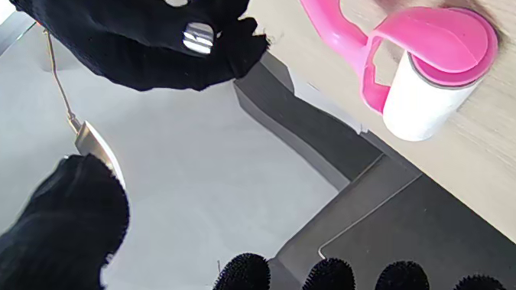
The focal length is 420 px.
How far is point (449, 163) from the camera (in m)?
0.38
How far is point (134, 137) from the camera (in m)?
0.84
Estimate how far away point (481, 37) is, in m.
0.20
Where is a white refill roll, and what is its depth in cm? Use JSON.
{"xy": [423, 102], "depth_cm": 23.3}
